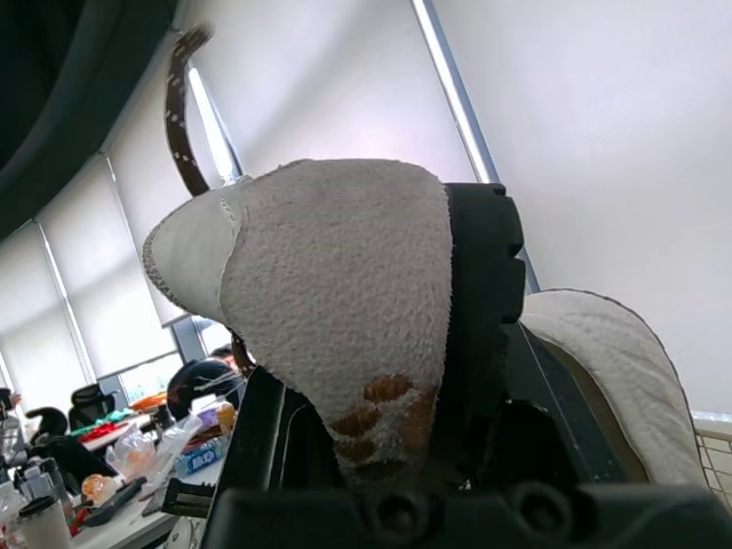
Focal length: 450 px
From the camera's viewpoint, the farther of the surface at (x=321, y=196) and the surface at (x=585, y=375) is the surface at (x=585, y=375).
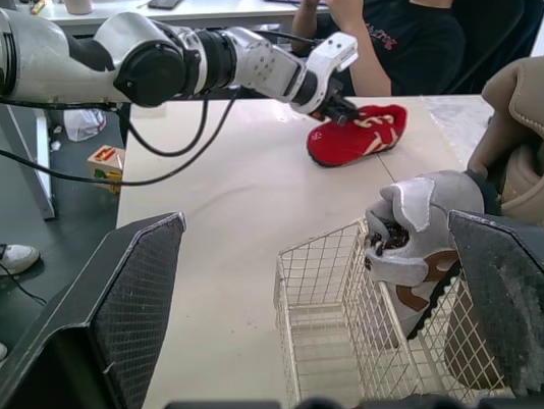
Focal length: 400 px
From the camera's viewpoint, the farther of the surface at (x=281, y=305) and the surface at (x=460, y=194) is the surface at (x=281, y=305).
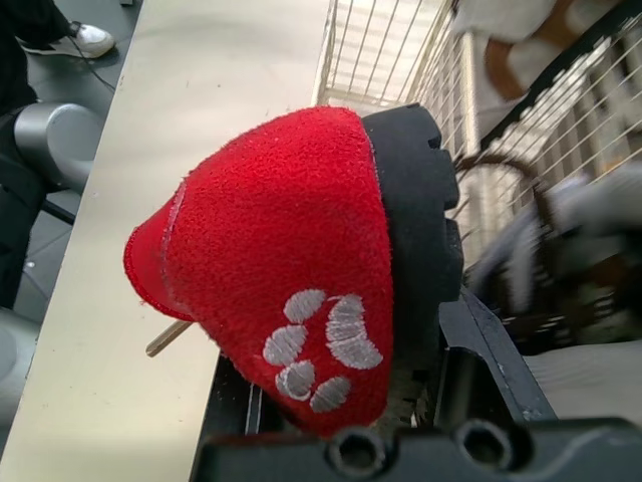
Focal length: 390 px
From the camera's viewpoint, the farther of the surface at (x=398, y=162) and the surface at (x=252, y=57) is the surface at (x=252, y=57).
